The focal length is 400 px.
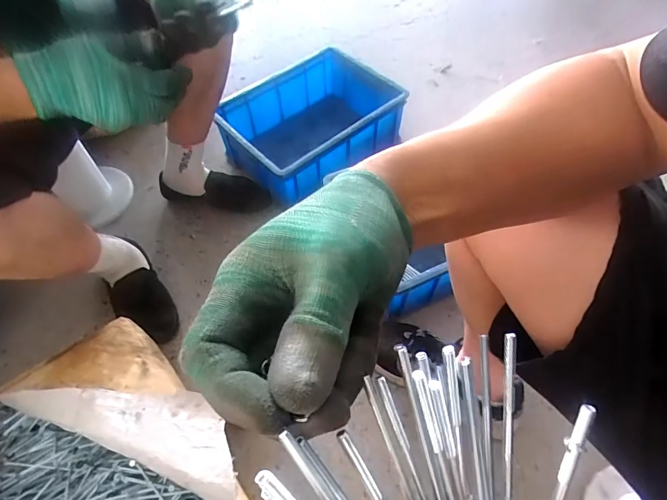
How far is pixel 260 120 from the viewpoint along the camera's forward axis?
41.78 inches

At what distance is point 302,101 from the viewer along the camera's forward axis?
3.692ft

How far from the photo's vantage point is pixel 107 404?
57.5 cm

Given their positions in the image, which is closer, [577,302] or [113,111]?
[577,302]

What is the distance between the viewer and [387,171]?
0.23 meters

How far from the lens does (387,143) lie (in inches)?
41.38

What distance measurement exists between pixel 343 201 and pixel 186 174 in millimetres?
789

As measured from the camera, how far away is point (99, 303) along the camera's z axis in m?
0.85

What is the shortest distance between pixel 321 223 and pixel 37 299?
949 mm

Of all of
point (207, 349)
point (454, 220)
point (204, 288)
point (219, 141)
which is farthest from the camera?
point (219, 141)

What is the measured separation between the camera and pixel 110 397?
0.59m

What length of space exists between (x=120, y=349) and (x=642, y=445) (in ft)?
2.31

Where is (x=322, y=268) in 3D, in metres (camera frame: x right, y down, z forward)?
(-0.005, 0.008, 0.169)

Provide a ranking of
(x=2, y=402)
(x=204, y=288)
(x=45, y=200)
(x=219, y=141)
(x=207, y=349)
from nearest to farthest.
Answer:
(x=207, y=349)
(x=45, y=200)
(x=2, y=402)
(x=204, y=288)
(x=219, y=141)

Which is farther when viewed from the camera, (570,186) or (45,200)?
(45,200)

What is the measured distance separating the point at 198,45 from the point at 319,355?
484 mm

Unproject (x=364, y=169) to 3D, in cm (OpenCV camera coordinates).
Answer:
(1.7, -4.6, 22.4)

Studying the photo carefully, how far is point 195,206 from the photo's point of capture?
0.99 meters

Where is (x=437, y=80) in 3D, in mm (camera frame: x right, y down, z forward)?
(317, -514, 1206)

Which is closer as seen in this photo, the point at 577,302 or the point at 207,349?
the point at 207,349

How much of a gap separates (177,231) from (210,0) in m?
0.58

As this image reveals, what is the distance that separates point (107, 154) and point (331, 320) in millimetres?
1219

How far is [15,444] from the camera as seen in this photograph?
585 millimetres
